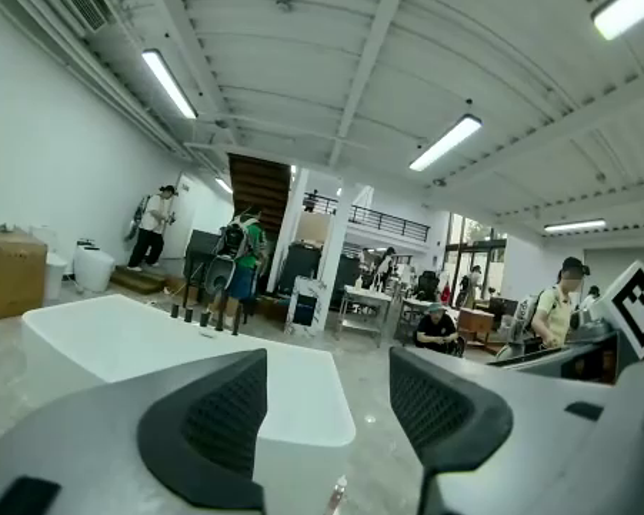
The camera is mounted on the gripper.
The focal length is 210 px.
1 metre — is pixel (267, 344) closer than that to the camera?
No.

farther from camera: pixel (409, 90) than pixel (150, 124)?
No.

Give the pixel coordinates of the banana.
No banana in view, so I can't say.

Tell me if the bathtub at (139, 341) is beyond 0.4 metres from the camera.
Yes.

